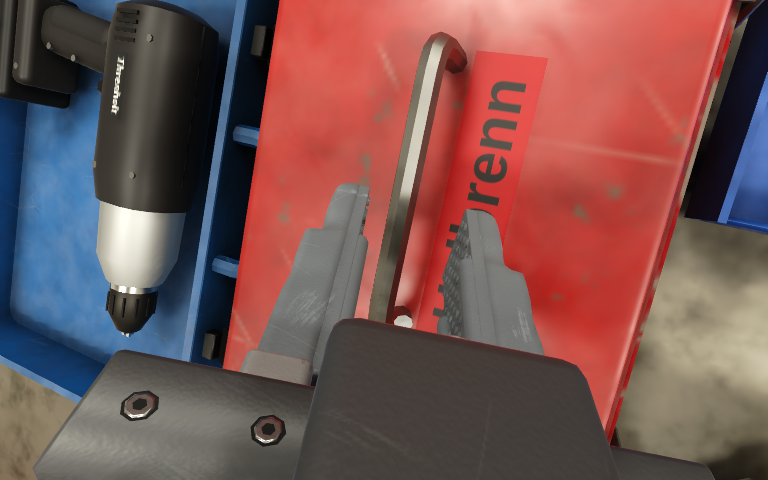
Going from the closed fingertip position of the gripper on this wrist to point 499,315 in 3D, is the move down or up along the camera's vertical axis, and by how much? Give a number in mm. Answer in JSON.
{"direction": "down", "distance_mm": 20}

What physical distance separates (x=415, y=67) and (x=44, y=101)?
1.504 ft

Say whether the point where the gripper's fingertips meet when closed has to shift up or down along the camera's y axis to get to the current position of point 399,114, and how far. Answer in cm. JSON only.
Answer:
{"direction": "up", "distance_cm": 5.1}

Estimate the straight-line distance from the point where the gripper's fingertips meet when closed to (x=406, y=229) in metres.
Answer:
0.014

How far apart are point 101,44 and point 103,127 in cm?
8.3

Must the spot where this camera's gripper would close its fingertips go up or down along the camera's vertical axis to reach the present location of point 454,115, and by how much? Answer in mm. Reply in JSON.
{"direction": "up", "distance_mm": 49}

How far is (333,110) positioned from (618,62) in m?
0.116

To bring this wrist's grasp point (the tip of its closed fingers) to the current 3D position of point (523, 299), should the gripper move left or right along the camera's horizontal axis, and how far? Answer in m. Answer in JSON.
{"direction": "right", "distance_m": 0.026}

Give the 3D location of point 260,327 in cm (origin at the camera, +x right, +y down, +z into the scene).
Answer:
(-6.2, 4.4, 23.8)

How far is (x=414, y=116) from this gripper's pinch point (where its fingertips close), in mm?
41

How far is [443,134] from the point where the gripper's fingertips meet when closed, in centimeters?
5.9

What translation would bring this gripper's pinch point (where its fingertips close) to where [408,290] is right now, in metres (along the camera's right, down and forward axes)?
(0.003, 0.025, 0.050)

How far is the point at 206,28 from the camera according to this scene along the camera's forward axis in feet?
1.276

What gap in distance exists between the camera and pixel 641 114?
17.1 centimetres

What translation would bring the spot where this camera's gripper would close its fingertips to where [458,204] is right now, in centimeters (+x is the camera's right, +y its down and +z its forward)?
(2.3, -1.2, 3.8)

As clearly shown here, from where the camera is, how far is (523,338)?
105 mm

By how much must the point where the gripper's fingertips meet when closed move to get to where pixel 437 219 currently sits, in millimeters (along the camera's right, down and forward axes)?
(15, -6, 43)

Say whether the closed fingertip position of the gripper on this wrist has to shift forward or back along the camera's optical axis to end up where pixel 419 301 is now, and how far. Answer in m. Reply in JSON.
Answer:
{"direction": "forward", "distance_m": 0.048}

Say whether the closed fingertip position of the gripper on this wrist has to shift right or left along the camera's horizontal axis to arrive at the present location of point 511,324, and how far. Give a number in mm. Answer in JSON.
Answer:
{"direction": "right", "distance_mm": 21}

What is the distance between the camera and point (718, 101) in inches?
11.96
